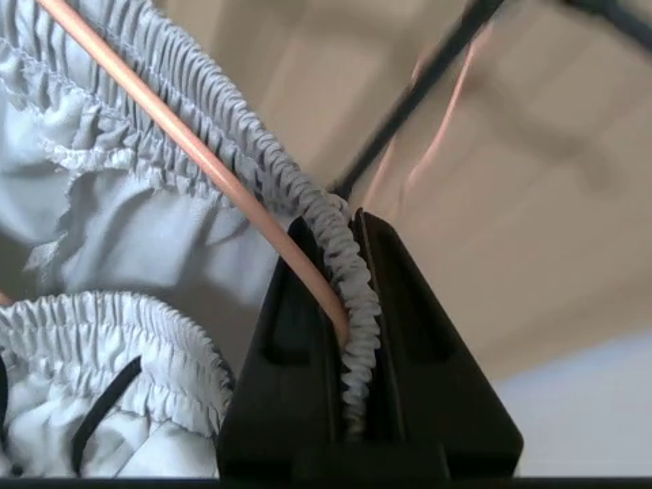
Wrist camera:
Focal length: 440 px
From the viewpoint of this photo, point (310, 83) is 712 millimetres away.
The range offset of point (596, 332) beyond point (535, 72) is 285 millimetres.
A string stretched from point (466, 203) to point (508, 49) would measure 326 millimetres.
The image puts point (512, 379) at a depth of 1128 millimetres.
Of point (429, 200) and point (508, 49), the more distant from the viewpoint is point (429, 200).
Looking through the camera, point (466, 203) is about 897 millimetres away.
